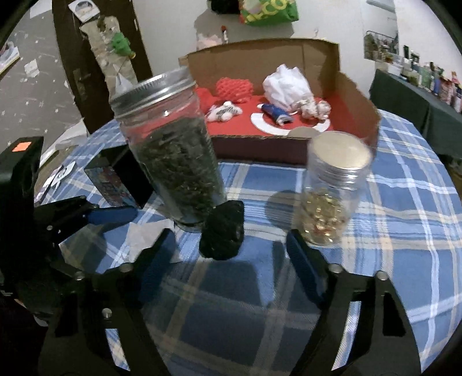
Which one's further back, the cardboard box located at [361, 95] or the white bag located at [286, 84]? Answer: The more distant is the white bag.
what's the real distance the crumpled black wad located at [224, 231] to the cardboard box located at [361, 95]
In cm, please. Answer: 22.2 centimetres or so.
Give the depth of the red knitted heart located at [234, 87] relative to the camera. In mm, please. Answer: Looks like 331 millimetres.
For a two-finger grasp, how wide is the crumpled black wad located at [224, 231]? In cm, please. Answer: Looks like 2.8 centimetres.
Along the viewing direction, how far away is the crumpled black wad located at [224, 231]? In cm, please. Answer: Looks like 11.2 centimetres.
